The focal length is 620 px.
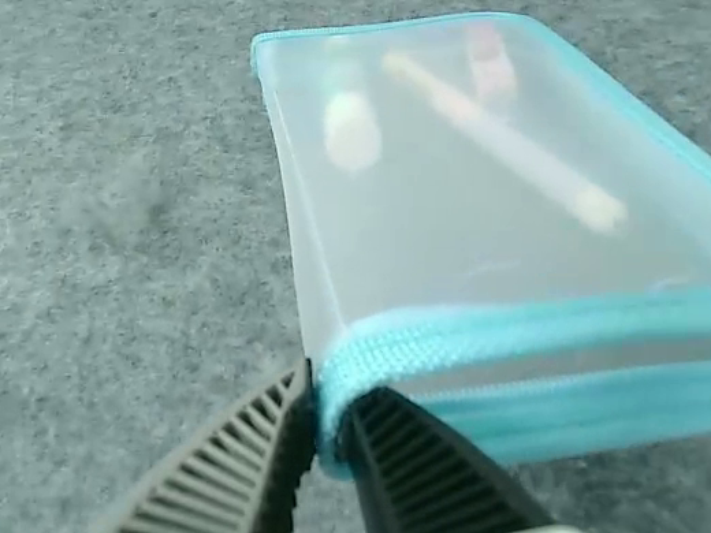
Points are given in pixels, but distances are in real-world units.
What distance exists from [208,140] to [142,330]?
0.292 ft

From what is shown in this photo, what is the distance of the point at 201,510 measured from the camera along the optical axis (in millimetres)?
86

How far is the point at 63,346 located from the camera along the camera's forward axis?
221 millimetres

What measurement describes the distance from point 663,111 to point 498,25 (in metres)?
0.08

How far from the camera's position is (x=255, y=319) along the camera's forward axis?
218mm

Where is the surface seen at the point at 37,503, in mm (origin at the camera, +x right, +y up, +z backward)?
(-98, -73, -193)

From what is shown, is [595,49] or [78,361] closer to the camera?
[78,361]

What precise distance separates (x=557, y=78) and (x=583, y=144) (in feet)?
0.12

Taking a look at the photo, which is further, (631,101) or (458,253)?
(631,101)

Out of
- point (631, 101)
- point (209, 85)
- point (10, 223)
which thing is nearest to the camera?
point (631, 101)

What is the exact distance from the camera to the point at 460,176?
211 millimetres

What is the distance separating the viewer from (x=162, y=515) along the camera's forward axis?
0.279 ft

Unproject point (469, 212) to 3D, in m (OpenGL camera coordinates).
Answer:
(0.037, 0.018, -0.201)

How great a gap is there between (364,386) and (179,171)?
172 mm

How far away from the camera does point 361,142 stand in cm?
22.4

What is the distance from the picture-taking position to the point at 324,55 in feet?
0.85

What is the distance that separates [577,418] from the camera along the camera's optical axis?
0.14 m
